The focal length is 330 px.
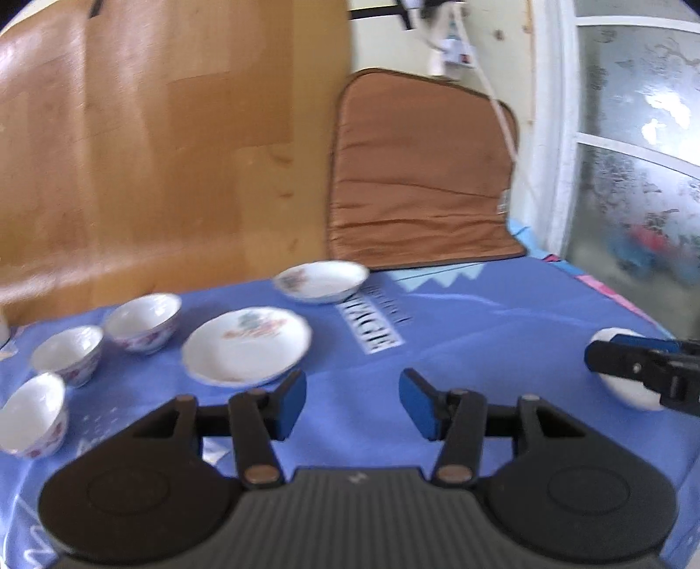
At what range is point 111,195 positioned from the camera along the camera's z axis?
0.374 m

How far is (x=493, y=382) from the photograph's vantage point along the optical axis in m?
0.253

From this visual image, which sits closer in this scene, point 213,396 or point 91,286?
point 213,396

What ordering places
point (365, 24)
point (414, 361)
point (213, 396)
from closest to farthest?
point (213, 396) < point (414, 361) < point (365, 24)

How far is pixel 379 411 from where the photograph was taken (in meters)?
0.232

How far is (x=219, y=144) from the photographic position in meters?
0.406

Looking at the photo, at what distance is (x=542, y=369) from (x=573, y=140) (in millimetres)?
547

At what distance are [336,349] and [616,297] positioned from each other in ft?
1.392

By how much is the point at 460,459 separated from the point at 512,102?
0.698m

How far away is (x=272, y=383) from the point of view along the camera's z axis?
25.8 centimetres

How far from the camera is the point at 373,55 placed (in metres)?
0.407

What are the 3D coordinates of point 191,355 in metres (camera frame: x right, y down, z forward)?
(-0.149, 0.050, 0.264)

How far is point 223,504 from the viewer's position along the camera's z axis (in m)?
0.047

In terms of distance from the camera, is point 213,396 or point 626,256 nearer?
point 213,396

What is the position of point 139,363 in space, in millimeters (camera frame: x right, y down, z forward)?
(-222, 64, 273)

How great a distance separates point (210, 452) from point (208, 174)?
39.0 cm

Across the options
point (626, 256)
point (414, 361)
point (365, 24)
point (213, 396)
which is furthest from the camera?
point (626, 256)

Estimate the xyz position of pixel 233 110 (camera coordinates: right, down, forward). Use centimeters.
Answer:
(-17.9, -27.4, 38.6)

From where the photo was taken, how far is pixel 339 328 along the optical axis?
1.101 feet

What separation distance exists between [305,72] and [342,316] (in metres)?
0.357

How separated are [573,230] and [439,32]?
0.489 m

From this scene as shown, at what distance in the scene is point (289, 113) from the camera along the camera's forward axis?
16.37 inches

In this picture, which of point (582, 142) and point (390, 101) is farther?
point (582, 142)
